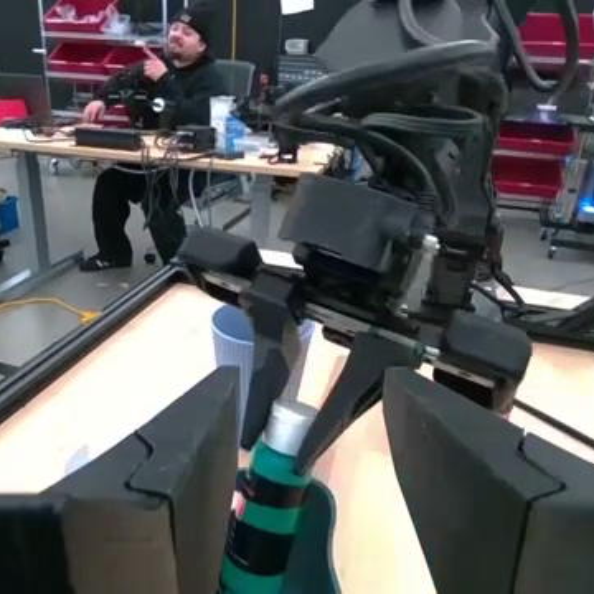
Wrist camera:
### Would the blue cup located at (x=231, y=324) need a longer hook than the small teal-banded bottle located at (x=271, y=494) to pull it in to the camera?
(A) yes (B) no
A

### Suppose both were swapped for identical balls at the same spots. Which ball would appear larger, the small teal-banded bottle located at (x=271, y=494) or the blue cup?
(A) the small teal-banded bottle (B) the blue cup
A

